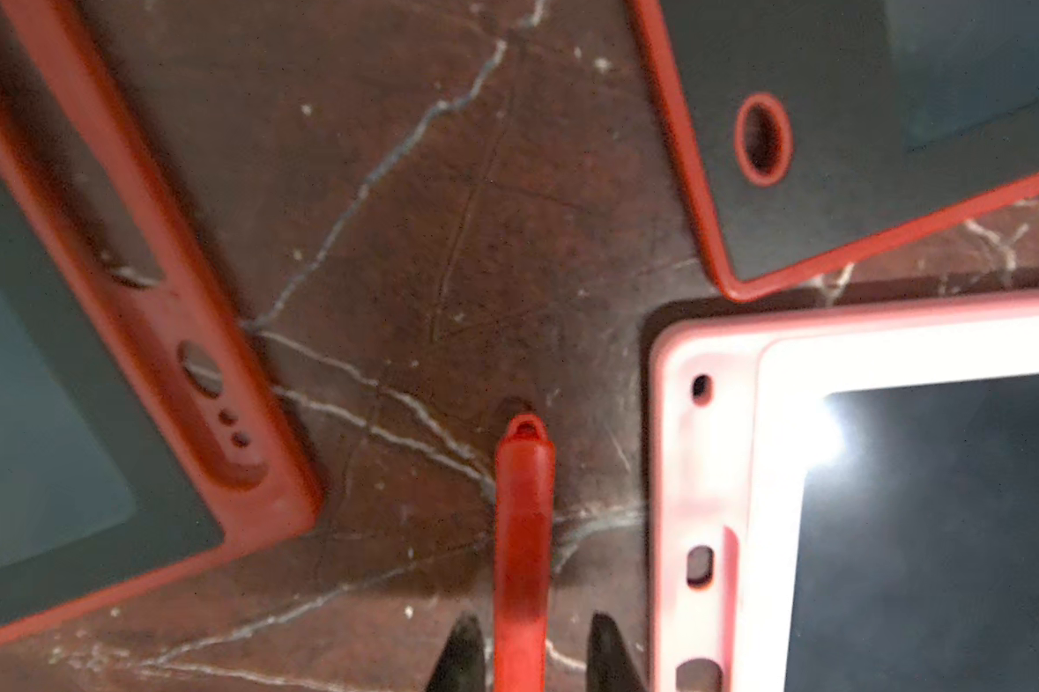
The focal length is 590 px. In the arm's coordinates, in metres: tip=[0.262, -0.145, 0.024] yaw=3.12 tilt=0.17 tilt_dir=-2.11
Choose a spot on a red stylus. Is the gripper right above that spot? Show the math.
Red stylus: at (525, 467)
Going straight down, the gripper lands at: (531, 620)
Gap right in the picture ~ -0.001 m
Gap up in the picture ~ 0.028 m
Picture right, in the arm's axes = (cos(yaw), sin(yaw)) = (cos(3.12), sin(3.12)) = (-1.000, 0.022)
Picture up, in the arm's axes = (-sin(yaw), cos(yaw)) = (-0.022, -1.000)
Move = gap right * picture right + gap up * picture up = -0.001 * (-1.000, 0.022) + 0.028 * (-0.022, -1.000) = (0.000, -0.028) m
Goal = tip + move = (0.262, -0.145) + (0.000, -0.028) = (0.262, -0.173) m
Length of the move = sqrt(0.000**2 + (-0.028)**2) = 0.028 m
Lined up (within 0.02 m)? 0.028 >= 0.02, so no
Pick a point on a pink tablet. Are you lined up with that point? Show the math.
Pink tablet: at (1019, 518)
Going straight down, the gripper lands at: (531, 620)
Gap right in the picture ~ 0.084 m
Gap up in the picture ~ 0.013 m
Picture right, in the arm's axes = (cos(yaw), sin(yaw)) = (cos(3.12), sin(3.12)) = (-1.000, 0.022)
Picture up, in the arm's axes = (-sin(yaw), cos(yaw)) = (-0.022, -1.000)
Move = gap right * picture right + gap up * picture up = 0.084 * (-1.000, 0.022) + 0.013 * (-0.022, -1.000) = (-0.084, -0.011) m
Goal = tip + move = (0.262, -0.145) + (-0.084, -0.011) = (0.178, -0.156) m
Length of the move = sqrt((-0.084)**2 + (-0.011)**2) = 0.085 m
Lined up (within 0.02 m)? 0.085 >= 0.02, so no
